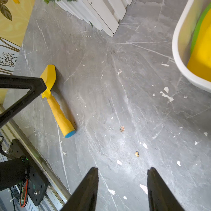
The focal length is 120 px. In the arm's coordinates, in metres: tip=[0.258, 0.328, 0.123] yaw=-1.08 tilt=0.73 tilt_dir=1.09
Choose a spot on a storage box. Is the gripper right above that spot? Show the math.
Storage box: pixel (177, 51)
Going straight down, the gripper lands at: (152, 147)
Error right in the picture ≈ 0.043 m
Error up in the picture ≈ 0.111 m
Picture right, in the arm's axes = (cos(yaw), sin(yaw)) = (cos(-1.08), sin(-1.08)) = (0.471, -0.882)
Picture up, in the arm's axes = (-sin(yaw), cos(yaw)) = (0.882, 0.471)
Move = error right * picture right + error up * picture up = 0.043 * (0.471, -0.882) + 0.111 * (0.882, 0.471) = (0.118, 0.014) m
Goal = tip + move = (0.258, 0.328) + (0.118, 0.014) = (0.376, 0.342) m
Length of the move = sqrt(0.118^2 + 0.014^2) = 0.119 m
Lined up (within 0.02 m)? 0.119 >= 0.02, so no
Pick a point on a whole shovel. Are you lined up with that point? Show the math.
Whole shovel: pixel (55, 104)
Going straight down, the gripper lands at: (152, 147)
Error right in the picture ≈ -0.216 m
Error up in the picture ≈ 0.073 m
Picture right, in the arm's axes = (cos(yaw), sin(yaw)) = (cos(-1.08), sin(-1.08)) = (0.471, -0.882)
Picture up, in the arm's axes = (-sin(yaw), cos(yaw)) = (0.882, 0.471)
Move = error right * picture right + error up * picture up = -0.216 * (0.471, -0.882) + 0.073 * (0.882, 0.471) = (-0.037, 0.225) m
Goal = tip + move = (0.258, 0.328) + (-0.037, 0.225) = (0.221, 0.553) m
Length of the move = sqrt((-0.037)^2 + 0.225^2) = 0.228 m
Lined up (within 0.02 m)? 0.228 >= 0.02, so no
